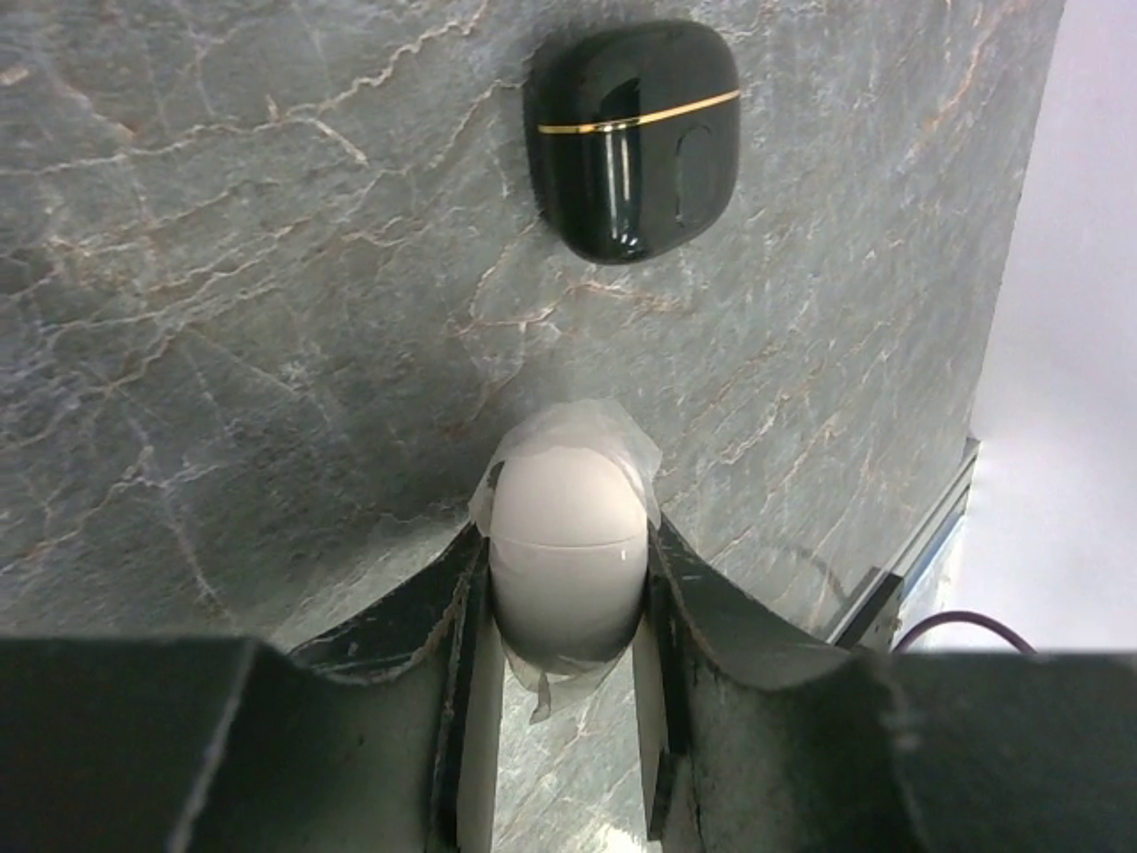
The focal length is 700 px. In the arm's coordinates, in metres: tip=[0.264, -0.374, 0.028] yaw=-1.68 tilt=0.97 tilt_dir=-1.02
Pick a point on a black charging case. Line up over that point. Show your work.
Black charging case: pixel (633, 137)
Where the gripper would land: (511, 493)
Error right in the picture ~ 0.011 m
Error up in the picture ~ 0.076 m
Picture right, in the arm's axes = (cos(yaw), sin(yaw)) = (cos(-1.68), sin(-1.68)) = (-0.109, -0.994)
Picture up, in the arm's axes = (-sin(yaw), cos(yaw)) = (0.994, -0.109)
Move = error right * picture right + error up * picture up = 0.011 * (-0.109, -0.994) + 0.076 * (0.994, -0.109) = (0.074, -0.019) m
Goal = tip + move = (0.264, -0.374) + (0.074, -0.019) = (0.338, -0.393) m
Length of the move = sqrt(0.074**2 + (-0.019)**2) = 0.076 m
Already lined up (within 0.02 m)? 0.076 >= 0.02, so no
